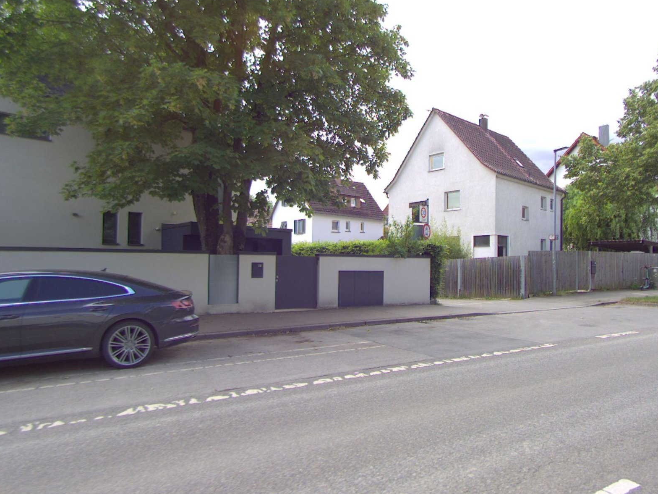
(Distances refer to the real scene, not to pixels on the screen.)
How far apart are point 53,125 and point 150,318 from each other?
4.91 meters

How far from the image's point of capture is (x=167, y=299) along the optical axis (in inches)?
258

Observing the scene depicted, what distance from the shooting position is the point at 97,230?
14318 millimetres

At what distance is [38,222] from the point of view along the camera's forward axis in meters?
13.2

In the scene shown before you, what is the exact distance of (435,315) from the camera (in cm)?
1132

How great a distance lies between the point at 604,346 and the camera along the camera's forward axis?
7021 millimetres

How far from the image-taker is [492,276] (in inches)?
735

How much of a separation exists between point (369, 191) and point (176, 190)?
36988mm

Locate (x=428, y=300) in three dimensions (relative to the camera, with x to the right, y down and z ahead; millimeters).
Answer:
(3523, 1812, 14454)

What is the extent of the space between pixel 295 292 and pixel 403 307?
323 centimetres

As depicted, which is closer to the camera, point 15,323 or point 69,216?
point 15,323

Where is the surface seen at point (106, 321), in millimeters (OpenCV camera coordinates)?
(-3252, 1050, 6182)

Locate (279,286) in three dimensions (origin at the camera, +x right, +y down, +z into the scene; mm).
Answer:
(-1430, 1095, 12013)

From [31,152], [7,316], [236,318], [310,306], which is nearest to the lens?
[7,316]

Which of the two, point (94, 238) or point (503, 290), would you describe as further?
point (503, 290)

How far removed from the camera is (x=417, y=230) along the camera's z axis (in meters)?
15.5

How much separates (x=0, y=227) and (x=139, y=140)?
7.86 meters

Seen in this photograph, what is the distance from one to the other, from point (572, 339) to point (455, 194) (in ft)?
61.2

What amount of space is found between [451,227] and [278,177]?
1674cm

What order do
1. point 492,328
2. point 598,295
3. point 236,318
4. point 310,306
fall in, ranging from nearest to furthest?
point 492,328, point 236,318, point 310,306, point 598,295

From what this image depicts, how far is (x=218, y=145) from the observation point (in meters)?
9.59

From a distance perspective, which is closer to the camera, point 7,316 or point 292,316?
point 7,316

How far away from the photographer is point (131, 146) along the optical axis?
782 cm
